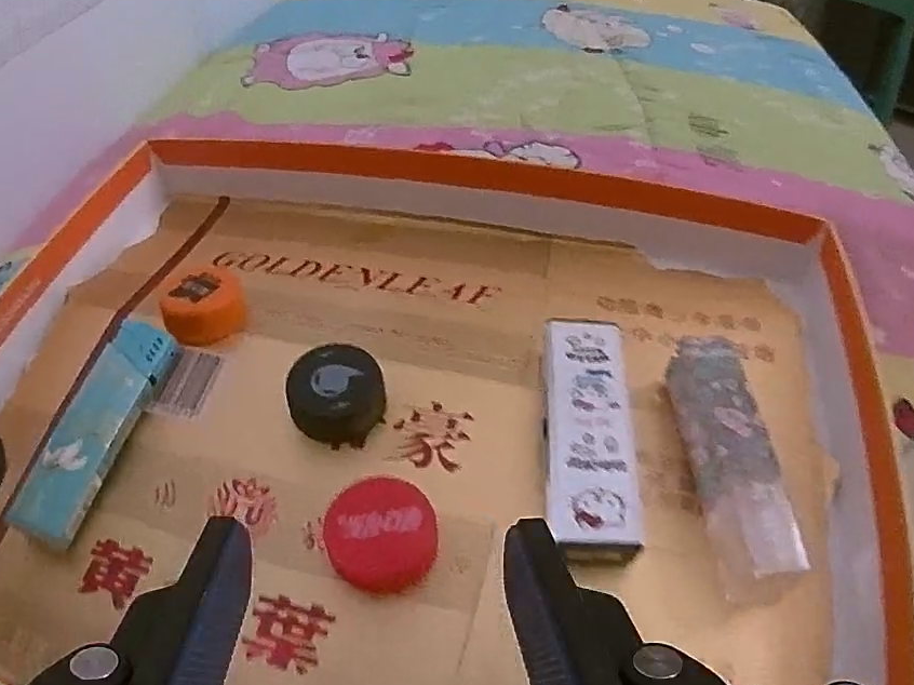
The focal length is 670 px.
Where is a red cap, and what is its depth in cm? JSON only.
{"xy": [379, 525], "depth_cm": 16.5}
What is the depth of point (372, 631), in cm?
16.0
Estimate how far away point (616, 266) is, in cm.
24.7
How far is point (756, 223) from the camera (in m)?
0.225
